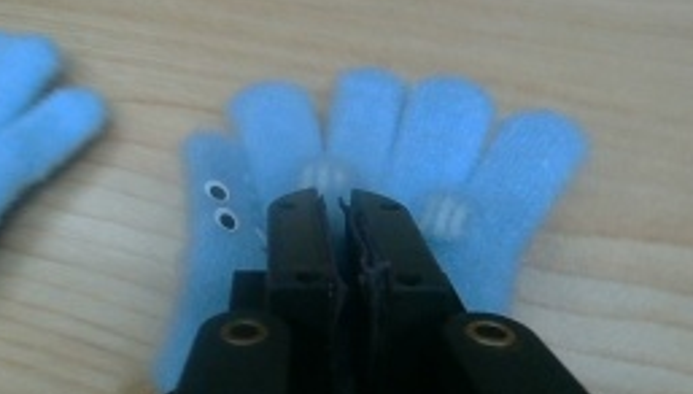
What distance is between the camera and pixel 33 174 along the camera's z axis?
0.14 meters

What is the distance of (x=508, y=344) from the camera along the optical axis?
73 mm

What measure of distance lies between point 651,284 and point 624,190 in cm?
2.7

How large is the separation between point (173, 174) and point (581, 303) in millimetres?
106

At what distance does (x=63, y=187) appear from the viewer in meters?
0.15

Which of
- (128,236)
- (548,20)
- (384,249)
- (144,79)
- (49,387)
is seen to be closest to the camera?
(384,249)

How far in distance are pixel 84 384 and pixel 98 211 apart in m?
0.04

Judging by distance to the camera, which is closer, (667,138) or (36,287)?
(36,287)

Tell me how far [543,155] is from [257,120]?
73mm

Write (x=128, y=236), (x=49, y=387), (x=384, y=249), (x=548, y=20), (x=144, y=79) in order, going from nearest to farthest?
(x=384, y=249), (x=49, y=387), (x=128, y=236), (x=144, y=79), (x=548, y=20)

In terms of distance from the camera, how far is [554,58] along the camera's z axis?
0.19 m

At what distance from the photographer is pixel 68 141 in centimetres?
14.3

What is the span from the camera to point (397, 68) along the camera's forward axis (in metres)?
0.18

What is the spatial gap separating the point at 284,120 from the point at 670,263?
0.339ft

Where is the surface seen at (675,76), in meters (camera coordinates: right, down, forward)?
(0.097, -0.035, 0.188)

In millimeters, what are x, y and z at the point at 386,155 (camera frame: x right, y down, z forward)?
(10, -11, 155)

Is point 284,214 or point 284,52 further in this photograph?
point 284,52

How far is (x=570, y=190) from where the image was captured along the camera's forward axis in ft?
0.53

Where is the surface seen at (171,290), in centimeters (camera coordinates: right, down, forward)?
(-4.1, 2.2, 13.2)

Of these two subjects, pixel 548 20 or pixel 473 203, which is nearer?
pixel 473 203

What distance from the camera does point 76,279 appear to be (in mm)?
134

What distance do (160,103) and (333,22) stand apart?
0.197 ft

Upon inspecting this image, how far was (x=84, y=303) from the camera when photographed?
0.13 m
